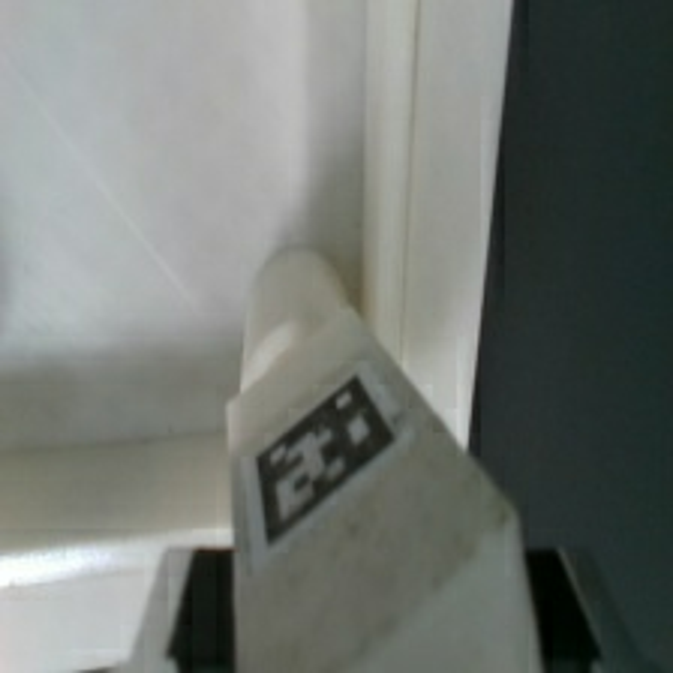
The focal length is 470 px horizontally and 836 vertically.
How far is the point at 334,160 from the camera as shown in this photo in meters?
0.13

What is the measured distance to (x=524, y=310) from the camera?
156mm

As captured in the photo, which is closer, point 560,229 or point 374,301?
point 374,301

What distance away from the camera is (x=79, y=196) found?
0.13 metres

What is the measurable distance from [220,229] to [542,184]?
96mm

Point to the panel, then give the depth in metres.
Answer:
[121, 271], 0.133 metres

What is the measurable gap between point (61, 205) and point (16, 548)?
0.05 m

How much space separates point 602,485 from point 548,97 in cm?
9.3

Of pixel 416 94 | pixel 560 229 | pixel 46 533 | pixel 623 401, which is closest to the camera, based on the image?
pixel 416 94

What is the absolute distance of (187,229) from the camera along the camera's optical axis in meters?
0.13

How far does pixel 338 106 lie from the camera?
12.8cm

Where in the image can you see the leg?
(331, 452)

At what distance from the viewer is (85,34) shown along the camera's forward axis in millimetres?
115

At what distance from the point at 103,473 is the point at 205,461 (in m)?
0.03

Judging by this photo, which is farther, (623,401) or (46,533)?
(623,401)

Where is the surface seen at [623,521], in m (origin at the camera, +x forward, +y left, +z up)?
(0.189, -0.112, -0.042)

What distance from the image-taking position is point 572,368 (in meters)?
0.17

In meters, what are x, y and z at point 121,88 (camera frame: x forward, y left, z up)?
(0.120, 0.055, 0.034)

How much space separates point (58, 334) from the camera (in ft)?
0.44
